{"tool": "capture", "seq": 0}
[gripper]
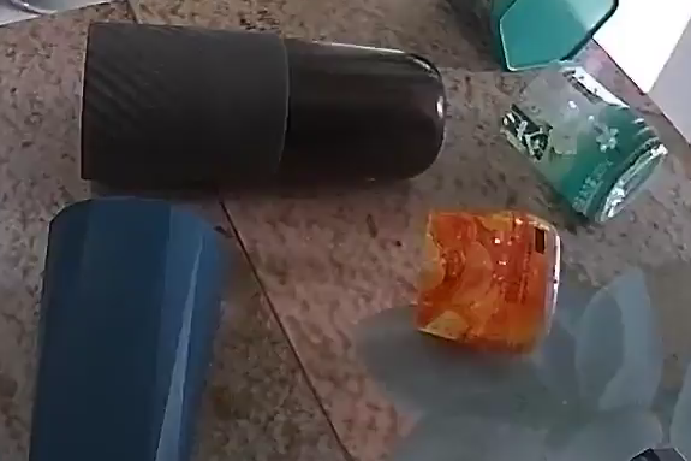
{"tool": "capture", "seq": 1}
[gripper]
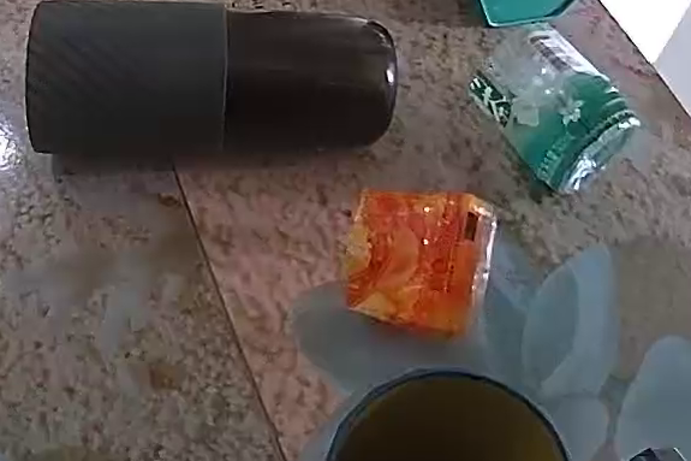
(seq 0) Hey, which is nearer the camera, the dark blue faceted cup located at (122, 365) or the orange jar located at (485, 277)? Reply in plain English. The dark blue faceted cup is closer.
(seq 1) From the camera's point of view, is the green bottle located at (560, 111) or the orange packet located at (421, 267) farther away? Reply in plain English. It's the green bottle.
